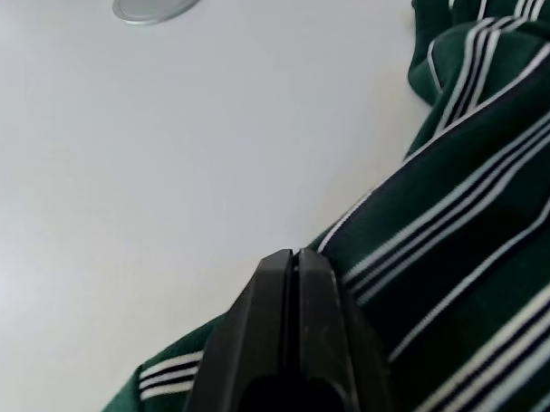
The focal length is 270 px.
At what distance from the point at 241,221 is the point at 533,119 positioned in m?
0.120

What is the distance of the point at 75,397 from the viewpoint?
0.093 m

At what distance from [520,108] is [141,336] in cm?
16.7

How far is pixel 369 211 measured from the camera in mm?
92

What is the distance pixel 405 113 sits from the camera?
5.04 inches

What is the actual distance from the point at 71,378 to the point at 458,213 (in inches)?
5.86

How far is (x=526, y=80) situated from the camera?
0.108 m

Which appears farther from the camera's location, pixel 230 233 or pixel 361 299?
pixel 230 233

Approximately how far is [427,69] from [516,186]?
0.065 m

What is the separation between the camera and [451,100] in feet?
0.366

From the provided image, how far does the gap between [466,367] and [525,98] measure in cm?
10.3

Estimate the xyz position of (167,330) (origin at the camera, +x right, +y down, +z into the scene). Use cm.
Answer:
(-4.0, 4.6, 9.9)

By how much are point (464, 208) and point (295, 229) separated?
0.197ft

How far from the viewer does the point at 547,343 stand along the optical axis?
0.071 m

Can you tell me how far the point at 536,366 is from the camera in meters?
0.070

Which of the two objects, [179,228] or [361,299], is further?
[179,228]

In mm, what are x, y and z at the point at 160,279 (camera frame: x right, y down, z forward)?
(-46, 30, 112)

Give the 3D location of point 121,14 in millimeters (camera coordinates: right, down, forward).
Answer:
(-112, -140, 218)

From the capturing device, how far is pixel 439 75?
12.1cm

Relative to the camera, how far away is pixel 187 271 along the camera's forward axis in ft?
0.365
